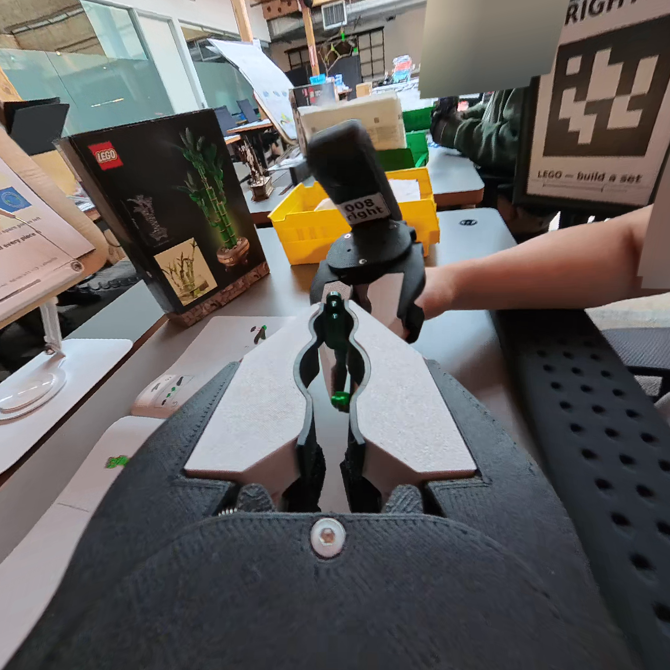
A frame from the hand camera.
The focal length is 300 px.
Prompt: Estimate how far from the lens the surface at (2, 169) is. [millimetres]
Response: 342 millimetres

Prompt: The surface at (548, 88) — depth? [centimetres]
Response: 48.2 centimetres

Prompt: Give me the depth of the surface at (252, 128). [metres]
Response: 3.751 metres

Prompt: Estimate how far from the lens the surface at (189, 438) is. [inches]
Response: 2.8 inches

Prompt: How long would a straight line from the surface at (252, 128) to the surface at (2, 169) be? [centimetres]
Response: 425.7 centimetres

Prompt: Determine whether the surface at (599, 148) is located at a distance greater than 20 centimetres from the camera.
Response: yes

